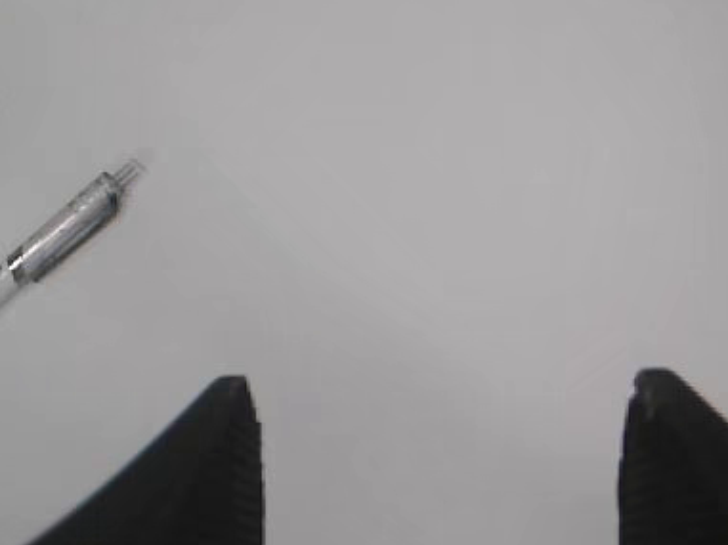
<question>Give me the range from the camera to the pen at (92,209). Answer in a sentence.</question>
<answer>The pen at (92,209) has a depth from the camera of 37.3 centimeters.</answer>
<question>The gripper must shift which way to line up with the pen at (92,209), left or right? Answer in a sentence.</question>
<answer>Aligning the TCP with the pen at (92,209) requires a shift to the left.</answer>
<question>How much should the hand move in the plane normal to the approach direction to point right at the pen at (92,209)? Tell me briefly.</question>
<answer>Shift 13.2 centimeters to the left and 8.4 centimeters down.</answer>
